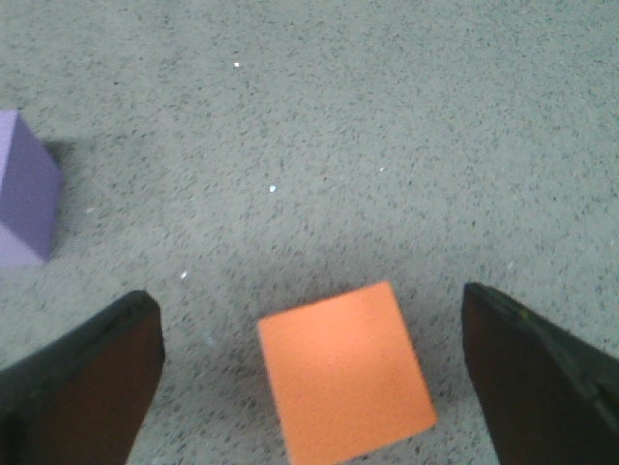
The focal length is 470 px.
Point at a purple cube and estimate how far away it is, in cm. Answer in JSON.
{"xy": [31, 178], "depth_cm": 24.9}
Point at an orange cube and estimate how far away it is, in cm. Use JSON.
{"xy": [349, 387], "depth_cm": 18.8}
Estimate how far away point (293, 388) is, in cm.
18.7
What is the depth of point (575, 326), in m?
0.269
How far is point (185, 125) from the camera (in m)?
0.314
